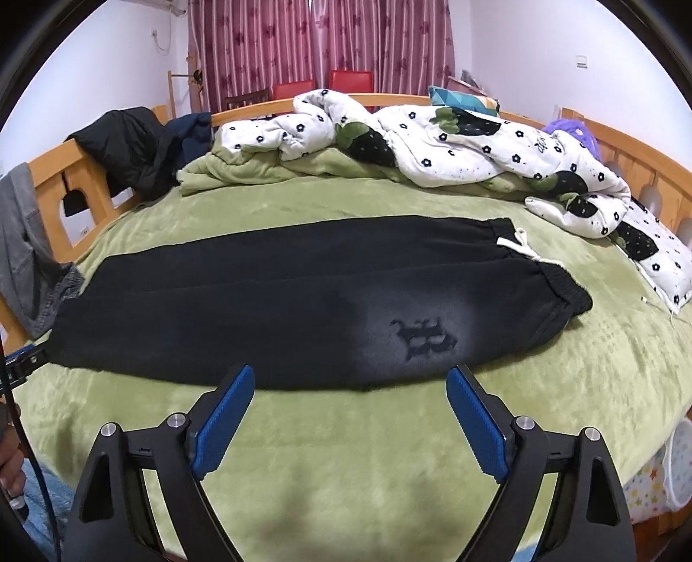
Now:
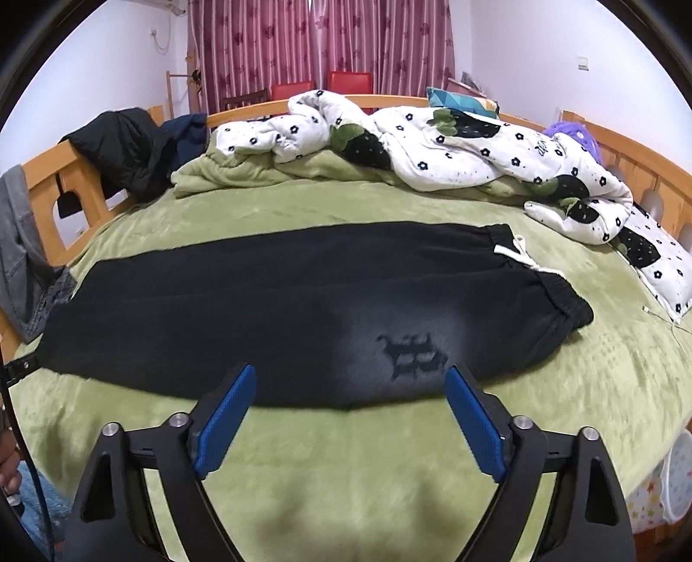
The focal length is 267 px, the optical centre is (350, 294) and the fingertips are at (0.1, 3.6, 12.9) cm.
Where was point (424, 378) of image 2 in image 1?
[436, 358]
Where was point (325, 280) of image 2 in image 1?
[337, 271]
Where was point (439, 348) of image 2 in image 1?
[449, 332]
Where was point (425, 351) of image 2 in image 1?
[436, 334]
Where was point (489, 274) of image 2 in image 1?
[493, 264]
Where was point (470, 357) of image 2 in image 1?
[477, 341]
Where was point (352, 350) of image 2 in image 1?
[368, 334]
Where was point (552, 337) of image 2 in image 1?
[553, 323]
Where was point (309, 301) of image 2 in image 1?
[323, 289]
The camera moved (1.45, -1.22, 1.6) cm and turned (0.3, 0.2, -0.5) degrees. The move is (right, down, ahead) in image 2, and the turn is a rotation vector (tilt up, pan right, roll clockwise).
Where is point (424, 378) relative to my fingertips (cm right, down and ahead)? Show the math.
In image 1: (436, 358)
Lens distortion: small
Corrected for the turn = (436, 358) rotated by (-0.3, -0.2, 0.5) degrees = (435, 360)
Parallax in y = 360 - 378 = -18 px
Pixels from centre = 360 - 294 = 66 px
Depth = (focal length * move down - pixels from centre * move ahead) / parallax = (267 * (-1.22) - 66 * 1.6) / (-18) = (-325.74 - 105.6) / (-18) = -431.34 / (-18) = 24.0 cm
Right of the camera: about 7.1 cm
Down from the camera: about 8.0 cm
Offset = (right, down, depth) - fingertips = (7.1, 8.0, 24.0) - (0.1, 3.6, 12.9) = (7.0, 4.4, 11.1) cm
Between the fingers? no
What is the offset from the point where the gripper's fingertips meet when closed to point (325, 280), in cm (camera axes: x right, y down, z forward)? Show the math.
In image 1: (337, 271)
Lens distortion: small
Corrected for the turn = (337, 271) rotated by (-0.3, -0.2, 0.5) degrees = (336, 272)
Parallax in x = 336 - 325 = 11 px
Pixels from centre = 336 - 350 = -14 px
Depth = (focal length * move right - pixels from centre * move ahead) / parallax = (267 * 1.45 - (-14) * 1.6) / 11 = (387.15 - (-22.4)) / 11 = 409.55 / 11 = 37.2 cm
Right of the camera = (x - centre x) * depth / focal length = (325 - 350) * 37.2 / 267 = -3.5 cm
Down from the camera = (y - centre y) * depth / focal length = (280 - 294) * 37.2 / 267 = -2.0 cm
Offset = (right, down, depth) - fingertips = (-3.5, -2.0, 37.2) - (0.1, 3.6, 12.9) = (-3.6, -5.6, 24.3) cm
Between the fingers? no
